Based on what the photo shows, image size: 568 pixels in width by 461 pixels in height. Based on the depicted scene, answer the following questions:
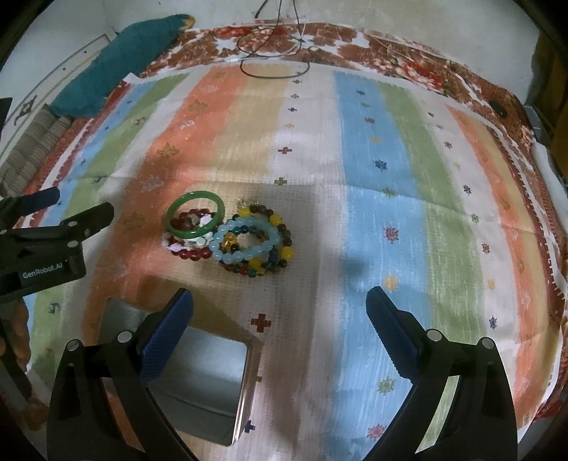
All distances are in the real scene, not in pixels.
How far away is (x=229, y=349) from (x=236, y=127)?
0.319m

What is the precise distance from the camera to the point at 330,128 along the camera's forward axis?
1.058 feet

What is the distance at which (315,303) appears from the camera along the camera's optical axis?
0.682ft

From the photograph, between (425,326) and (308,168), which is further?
(308,168)

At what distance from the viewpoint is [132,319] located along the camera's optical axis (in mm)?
148

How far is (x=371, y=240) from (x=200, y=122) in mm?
336

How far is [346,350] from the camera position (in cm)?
18.4

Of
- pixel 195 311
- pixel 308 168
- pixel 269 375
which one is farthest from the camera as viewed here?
pixel 308 168

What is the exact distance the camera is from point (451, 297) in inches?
8.02

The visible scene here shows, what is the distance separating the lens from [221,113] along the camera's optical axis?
1.126 feet

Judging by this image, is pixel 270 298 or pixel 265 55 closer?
pixel 270 298

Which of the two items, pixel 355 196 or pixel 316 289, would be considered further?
pixel 355 196

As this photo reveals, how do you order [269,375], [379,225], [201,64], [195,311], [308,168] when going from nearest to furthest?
1. [269,375]
2. [195,311]
3. [379,225]
4. [308,168]
5. [201,64]

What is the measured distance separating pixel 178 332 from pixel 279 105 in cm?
38.6

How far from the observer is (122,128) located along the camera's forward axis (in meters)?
0.349

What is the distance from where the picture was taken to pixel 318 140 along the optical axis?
30.7cm

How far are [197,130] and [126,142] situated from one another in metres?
0.163

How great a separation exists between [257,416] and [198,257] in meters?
0.182

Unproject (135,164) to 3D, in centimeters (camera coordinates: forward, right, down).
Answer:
(29.2, -24.7, -11.3)

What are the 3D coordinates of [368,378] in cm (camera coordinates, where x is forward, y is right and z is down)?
(16.9, 8.5, 14.5)

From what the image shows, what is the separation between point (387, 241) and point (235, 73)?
1.627 feet

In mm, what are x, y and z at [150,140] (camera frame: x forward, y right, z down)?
(317, -240, -165)

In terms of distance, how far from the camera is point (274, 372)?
0.177 m
